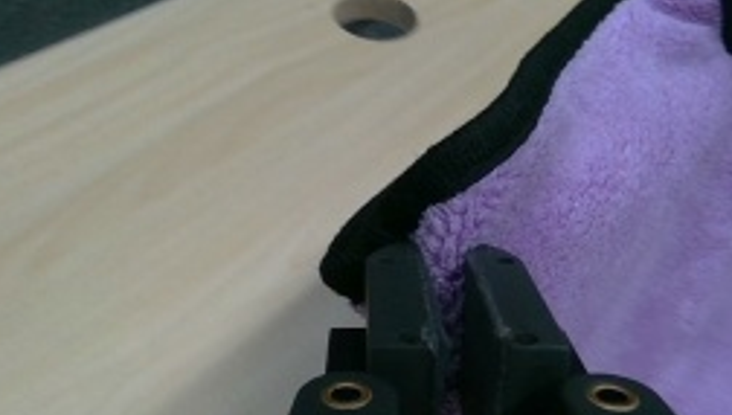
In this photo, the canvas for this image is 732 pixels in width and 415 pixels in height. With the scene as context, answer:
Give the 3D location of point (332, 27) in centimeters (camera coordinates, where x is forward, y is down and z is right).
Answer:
(36.8, -10.2, -1.9)

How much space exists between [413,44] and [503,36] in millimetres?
57

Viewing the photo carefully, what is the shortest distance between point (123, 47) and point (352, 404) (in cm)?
31.7

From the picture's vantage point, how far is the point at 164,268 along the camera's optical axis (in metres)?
0.250

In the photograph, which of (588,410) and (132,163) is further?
(132,163)

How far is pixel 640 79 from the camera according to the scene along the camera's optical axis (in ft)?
0.604

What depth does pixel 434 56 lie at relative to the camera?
1.181 feet

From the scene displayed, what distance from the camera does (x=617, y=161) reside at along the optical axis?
0.172 metres

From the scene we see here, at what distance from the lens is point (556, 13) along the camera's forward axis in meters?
0.403

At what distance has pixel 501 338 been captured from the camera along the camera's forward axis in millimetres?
76

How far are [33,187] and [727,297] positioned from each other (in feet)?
0.933

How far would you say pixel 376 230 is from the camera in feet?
0.386

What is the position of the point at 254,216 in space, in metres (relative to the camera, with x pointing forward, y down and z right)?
(0.271, 0.004, -0.047)

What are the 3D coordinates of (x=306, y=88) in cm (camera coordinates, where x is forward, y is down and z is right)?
(33.0, -6.1, -3.0)

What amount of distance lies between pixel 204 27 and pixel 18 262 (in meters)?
0.170

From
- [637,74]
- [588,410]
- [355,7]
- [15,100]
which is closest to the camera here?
[588,410]

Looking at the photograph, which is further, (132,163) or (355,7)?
(355,7)

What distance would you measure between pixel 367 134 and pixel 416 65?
0.215 feet

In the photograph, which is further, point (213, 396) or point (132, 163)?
point (132, 163)

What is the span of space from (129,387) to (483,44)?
0.267 metres

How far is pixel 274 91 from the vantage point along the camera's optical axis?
32.7 cm

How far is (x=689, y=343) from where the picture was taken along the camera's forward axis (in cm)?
22.6

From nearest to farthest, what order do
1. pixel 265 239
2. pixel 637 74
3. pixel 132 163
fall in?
pixel 637 74 → pixel 265 239 → pixel 132 163
